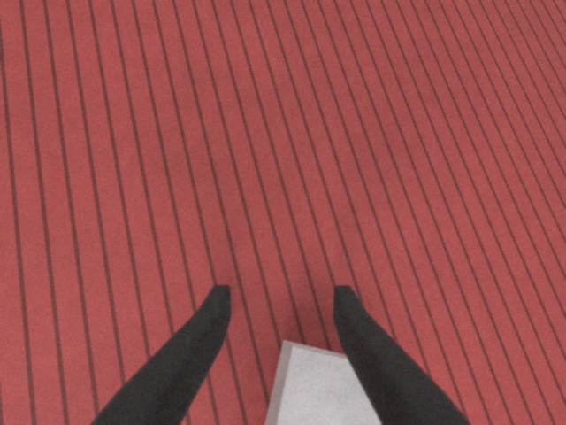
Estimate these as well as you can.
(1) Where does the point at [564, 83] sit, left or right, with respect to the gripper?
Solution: Right.
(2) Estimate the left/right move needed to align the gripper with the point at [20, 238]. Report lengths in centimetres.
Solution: Left by 11.4 cm.
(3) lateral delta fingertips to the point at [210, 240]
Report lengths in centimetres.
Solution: Left by 3.4 cm.
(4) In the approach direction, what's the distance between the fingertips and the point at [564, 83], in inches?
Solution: 4.4 in.
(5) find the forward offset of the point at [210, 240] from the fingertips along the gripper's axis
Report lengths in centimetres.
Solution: 1.9 cm.
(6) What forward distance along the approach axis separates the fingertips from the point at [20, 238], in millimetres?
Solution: 6 mm.
